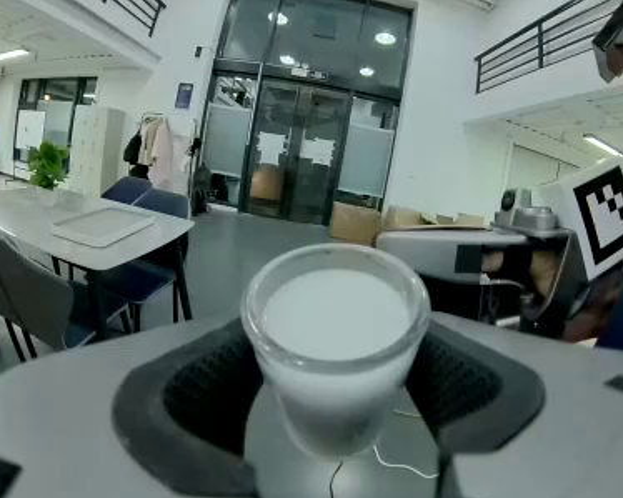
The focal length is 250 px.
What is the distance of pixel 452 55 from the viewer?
3241 mm

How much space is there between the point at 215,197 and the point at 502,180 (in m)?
5.566

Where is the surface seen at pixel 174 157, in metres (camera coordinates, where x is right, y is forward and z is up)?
(-2.366, 3.819, 1.457)

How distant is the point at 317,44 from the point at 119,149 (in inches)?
164.27

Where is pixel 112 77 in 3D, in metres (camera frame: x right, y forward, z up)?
(-3.939, 3.422, 3.017)

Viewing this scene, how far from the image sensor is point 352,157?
13.939ft

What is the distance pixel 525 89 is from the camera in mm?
2220

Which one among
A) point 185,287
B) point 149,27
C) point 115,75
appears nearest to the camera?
point 185,287

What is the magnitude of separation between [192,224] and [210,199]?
12.000 feet

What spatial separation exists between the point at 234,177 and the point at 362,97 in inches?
109.26

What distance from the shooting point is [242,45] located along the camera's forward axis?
141.32 inches

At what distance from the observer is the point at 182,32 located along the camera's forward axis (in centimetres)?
320.5

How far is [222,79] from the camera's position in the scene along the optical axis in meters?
3.794

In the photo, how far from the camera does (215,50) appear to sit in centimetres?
351.4

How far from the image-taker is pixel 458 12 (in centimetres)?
289.5

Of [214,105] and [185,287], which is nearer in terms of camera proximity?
[185,287]

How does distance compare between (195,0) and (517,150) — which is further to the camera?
(517,150)

